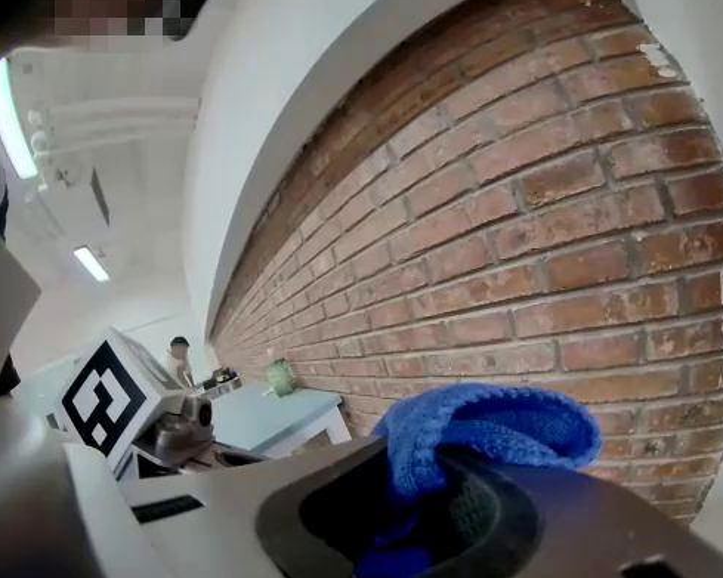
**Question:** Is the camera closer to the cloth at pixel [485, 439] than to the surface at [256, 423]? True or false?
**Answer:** True.

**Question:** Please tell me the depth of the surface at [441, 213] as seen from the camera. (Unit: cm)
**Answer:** Along the camera's viewing axis, the surface at [441, 213] is 34.0 centimetres out.

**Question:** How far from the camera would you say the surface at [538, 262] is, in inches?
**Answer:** The surface at [538, 262] is at a depth of 9.6 inches.

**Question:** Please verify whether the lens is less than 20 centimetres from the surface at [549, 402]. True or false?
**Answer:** True.

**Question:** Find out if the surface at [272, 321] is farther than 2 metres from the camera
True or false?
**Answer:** False.

